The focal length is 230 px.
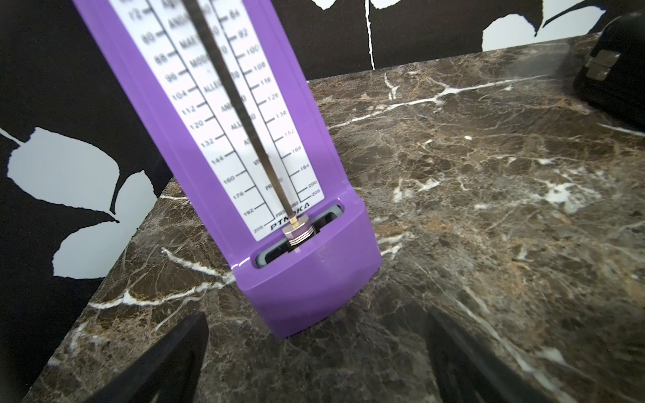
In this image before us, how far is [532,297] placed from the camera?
13.6cm

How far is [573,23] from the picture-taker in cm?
29.4

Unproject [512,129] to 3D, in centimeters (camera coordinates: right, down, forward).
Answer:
(19.1, -6.1, 22.0)

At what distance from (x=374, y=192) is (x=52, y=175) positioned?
31.9 cm

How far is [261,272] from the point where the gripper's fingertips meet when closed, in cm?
3.8

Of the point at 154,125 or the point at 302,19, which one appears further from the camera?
the point at 302,19

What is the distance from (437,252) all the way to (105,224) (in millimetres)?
351

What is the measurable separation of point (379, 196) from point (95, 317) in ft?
0.884

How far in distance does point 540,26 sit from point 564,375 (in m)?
0.393

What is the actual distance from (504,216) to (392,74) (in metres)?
0.246

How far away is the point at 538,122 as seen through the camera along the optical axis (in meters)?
0.218

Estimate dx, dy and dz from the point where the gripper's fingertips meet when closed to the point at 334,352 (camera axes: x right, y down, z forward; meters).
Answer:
(0.011, 0.042, 0.047)

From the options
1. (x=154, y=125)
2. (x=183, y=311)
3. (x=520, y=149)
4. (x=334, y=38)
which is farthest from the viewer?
(x=334, y=38)

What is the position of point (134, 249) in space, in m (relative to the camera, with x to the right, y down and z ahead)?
(-0.190, 0.052, 0.235)

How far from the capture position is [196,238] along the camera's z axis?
226 mm

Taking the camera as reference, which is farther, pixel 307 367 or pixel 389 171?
pixel 389 171

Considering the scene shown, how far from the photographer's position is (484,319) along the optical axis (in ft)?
0.442

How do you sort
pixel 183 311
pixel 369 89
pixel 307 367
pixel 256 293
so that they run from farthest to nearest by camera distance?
pixel 369 89 > pixel 183 311 > pixel 307 367 > pixel 256 293

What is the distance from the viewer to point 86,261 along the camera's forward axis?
0.805ft

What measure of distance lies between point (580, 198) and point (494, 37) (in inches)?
10.41

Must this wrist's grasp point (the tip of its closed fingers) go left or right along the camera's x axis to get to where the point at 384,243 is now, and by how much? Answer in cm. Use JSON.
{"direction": "right", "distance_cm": 5.3}

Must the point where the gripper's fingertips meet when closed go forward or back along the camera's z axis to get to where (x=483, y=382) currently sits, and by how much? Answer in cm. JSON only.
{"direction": "back", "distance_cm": 3.2}

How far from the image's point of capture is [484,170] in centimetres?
19.8

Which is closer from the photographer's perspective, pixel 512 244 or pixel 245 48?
pixel 245 48

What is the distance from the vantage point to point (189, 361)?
84 mm

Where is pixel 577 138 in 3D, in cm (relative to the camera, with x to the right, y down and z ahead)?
(22.6, -4.7, 19.6)

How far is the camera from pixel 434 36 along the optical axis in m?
0.325
